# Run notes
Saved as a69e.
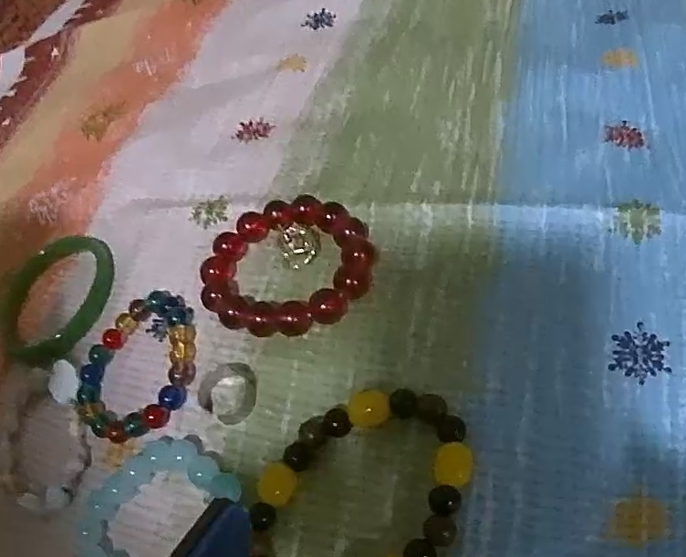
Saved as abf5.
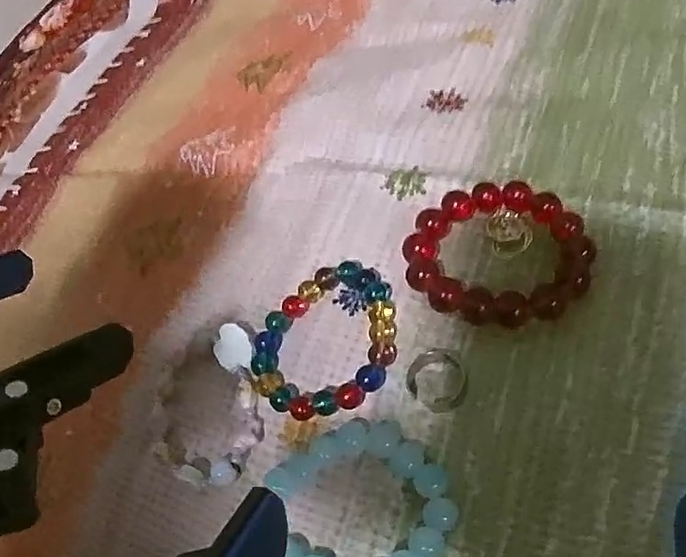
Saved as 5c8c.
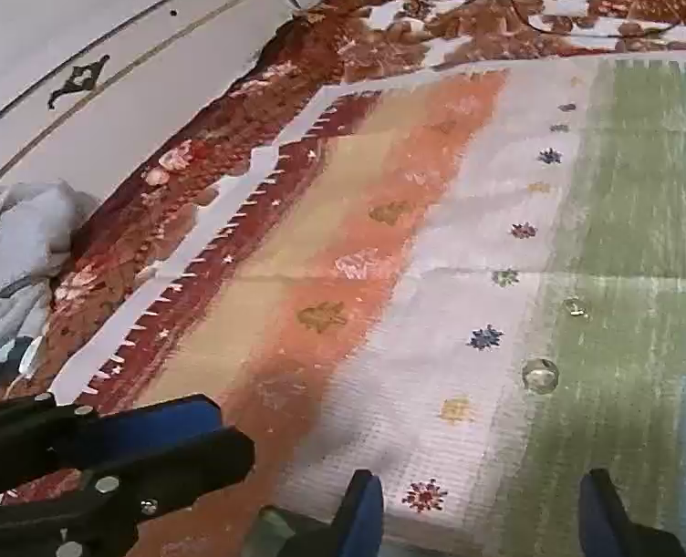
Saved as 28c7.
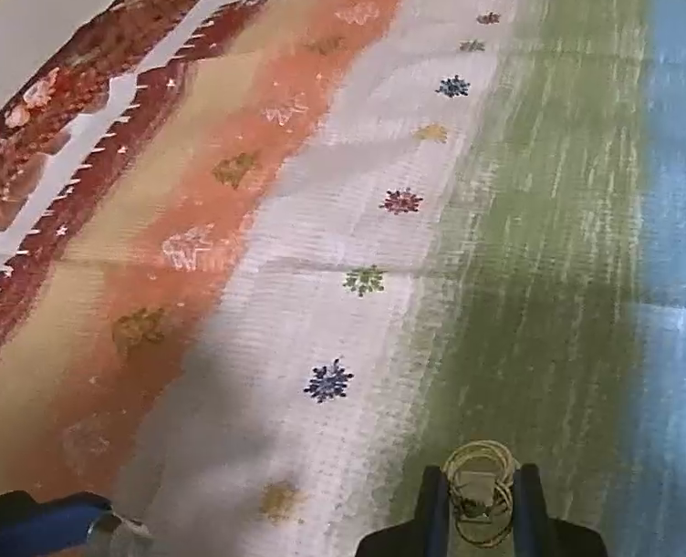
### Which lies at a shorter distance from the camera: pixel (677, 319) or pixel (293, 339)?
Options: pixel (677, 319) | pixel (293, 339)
pixel (677, 319)

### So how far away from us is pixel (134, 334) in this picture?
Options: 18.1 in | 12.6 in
12.6 in

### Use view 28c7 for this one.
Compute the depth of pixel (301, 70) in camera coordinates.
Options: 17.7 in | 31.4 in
17.7 in

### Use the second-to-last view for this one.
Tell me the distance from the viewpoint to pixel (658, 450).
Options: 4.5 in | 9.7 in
9.7 in

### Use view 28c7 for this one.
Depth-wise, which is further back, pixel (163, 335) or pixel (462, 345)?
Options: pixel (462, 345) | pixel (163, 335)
pixel (163, 335)

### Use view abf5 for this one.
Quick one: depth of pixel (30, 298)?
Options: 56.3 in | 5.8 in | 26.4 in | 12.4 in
12.4 in

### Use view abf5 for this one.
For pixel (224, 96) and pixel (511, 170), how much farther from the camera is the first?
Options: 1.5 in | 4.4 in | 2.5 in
4.4 in

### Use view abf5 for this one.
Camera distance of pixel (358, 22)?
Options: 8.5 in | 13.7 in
13.7 in

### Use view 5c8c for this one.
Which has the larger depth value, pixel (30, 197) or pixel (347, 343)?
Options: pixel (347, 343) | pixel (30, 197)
pixel (30, 197)

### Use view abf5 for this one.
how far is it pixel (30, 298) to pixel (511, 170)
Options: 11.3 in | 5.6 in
11.3 in

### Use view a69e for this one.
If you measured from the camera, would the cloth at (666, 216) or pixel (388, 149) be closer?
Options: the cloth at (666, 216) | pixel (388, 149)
the cloth at (666, 216)

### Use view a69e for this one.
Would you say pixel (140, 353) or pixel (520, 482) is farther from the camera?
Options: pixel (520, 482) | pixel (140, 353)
pixel (140, 353)

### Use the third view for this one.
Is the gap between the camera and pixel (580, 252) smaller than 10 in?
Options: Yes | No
No

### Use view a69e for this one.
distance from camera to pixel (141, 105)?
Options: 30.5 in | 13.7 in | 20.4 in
13.7 in

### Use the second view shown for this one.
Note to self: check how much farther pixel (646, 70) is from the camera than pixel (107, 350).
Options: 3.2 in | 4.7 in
3.2 in

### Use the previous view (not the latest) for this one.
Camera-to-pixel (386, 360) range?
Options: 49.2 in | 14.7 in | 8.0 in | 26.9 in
14.7 in

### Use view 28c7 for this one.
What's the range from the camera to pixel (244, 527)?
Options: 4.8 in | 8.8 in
8.8 in

